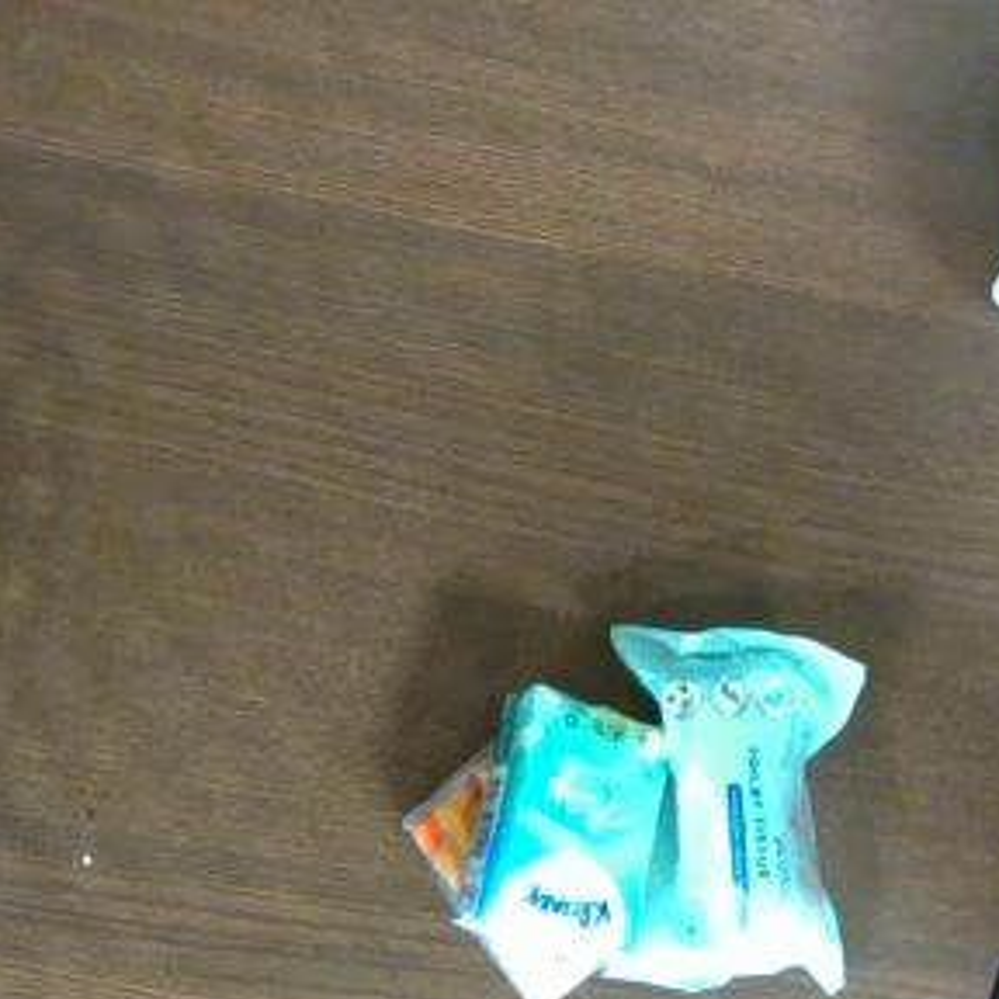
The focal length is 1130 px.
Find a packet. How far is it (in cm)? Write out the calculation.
Position in the image: (757, 692)
Endpoints: (731, 977), (739, 630)
Size in pixels = √((739 − 731)² + (977 − 630)²) = 347 px
Actual size ≈ 10.9 cm
Distance = focal length × actual size ÷ size in pixels = 1130 × 10.9 ÷ 347 = 35.5 cm
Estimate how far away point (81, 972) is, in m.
0.381
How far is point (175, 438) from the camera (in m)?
0.396
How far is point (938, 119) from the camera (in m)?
0.413
